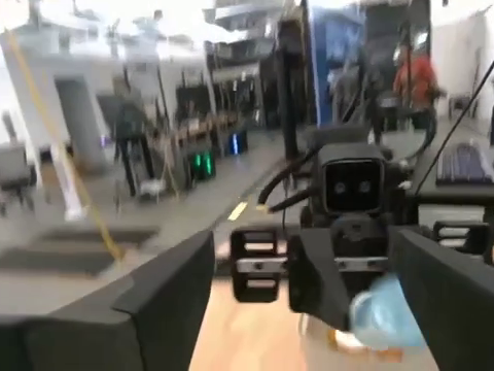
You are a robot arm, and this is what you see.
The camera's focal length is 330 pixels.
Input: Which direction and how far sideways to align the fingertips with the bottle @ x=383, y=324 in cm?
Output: From here, 3.7 cm to the right.
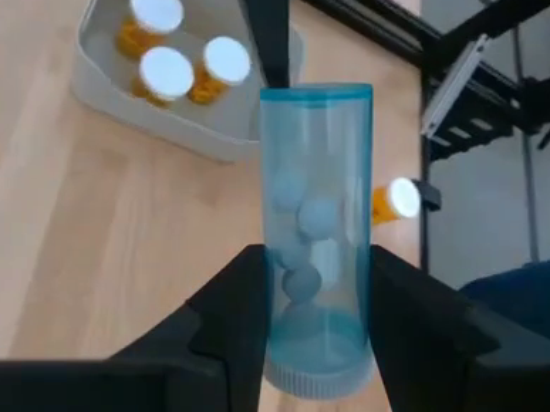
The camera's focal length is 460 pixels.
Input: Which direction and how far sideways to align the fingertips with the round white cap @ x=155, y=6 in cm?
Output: From here, 11.3 cm to the left.
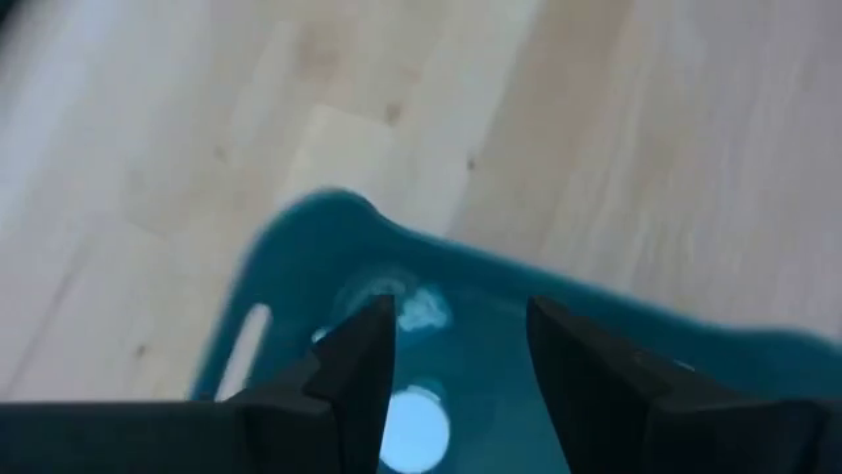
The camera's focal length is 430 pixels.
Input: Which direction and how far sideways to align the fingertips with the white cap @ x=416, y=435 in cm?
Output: From here, 1.3 cm to the left.
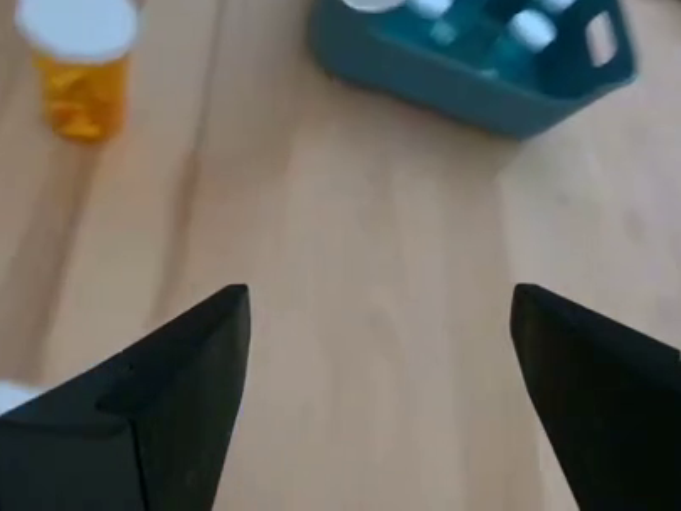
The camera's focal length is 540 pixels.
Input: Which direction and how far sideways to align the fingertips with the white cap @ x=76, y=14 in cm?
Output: From here, 11.2 cm to the left.
